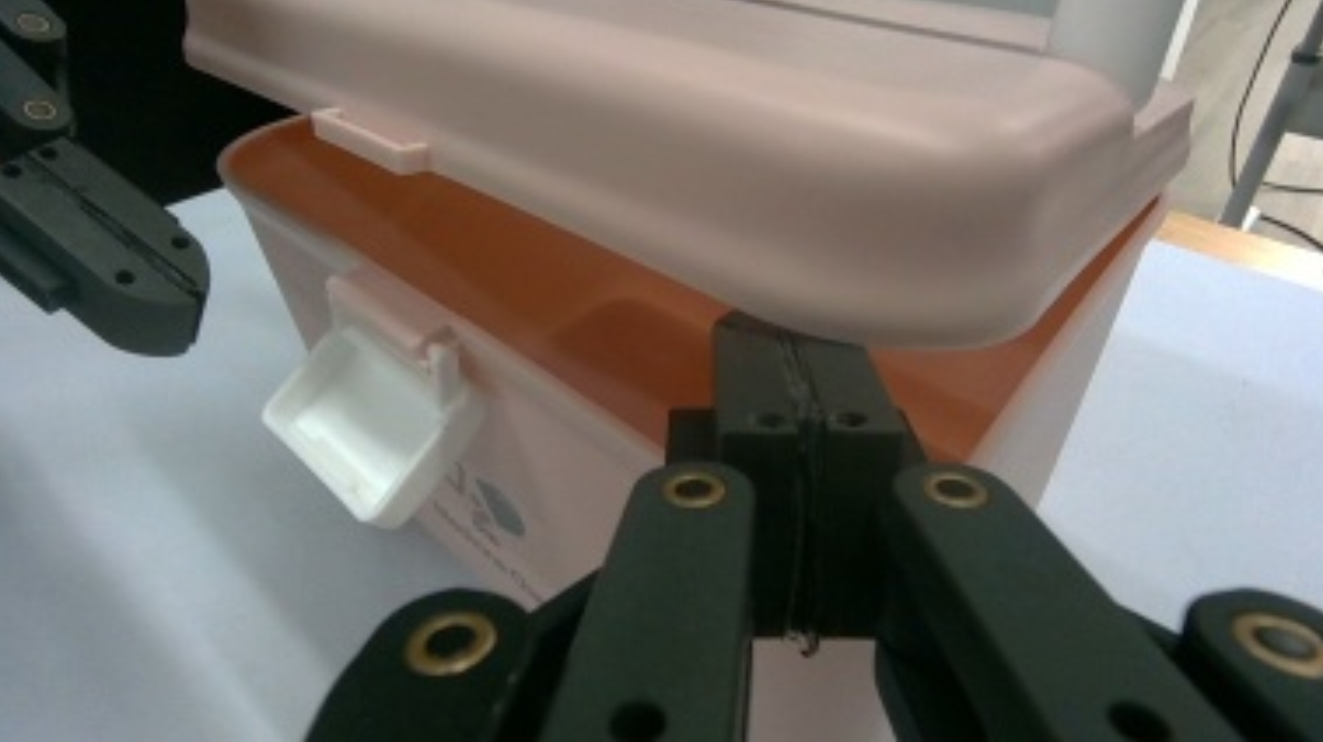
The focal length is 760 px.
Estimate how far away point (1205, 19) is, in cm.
267.5
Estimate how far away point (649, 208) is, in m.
0.086
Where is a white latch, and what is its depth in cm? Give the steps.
Position in the image: (376, 407)
Opposite edges: (327, 484), (433, 302)
Apparent size = sqrt((433 - 327)^2 + (484 - 302)^2) = 211 px
Actual size ≈ 4.2 cm
Distance from the camera = focal length * actual size / apparent size = 760 * 4.2 / 211 = 15.1 cm
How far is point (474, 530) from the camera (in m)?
0.211
